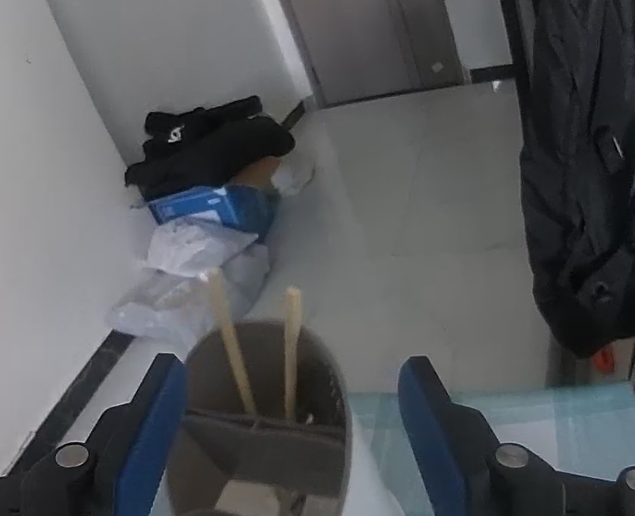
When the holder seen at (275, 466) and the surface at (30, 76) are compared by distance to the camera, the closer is the holder seen at (275, 466).
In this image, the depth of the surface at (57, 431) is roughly 101.9 cm.
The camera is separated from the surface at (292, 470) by 22.4 cm.
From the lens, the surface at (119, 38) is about 132.3 cm away.
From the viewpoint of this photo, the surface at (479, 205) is 132.1 cm away.
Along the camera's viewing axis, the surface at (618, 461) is 25.4 cm out.
